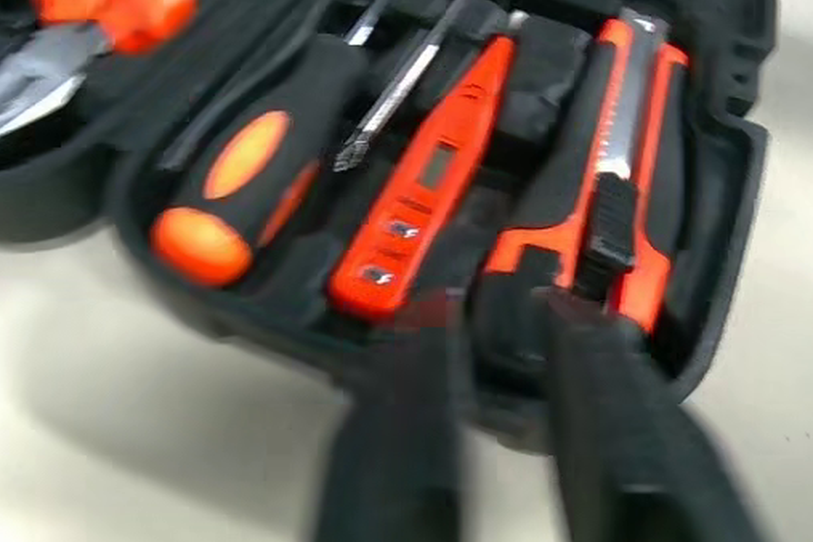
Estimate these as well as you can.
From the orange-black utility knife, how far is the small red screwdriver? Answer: 0.048 m
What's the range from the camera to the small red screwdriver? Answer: 0.151 m
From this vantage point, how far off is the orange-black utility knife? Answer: 0.151 m
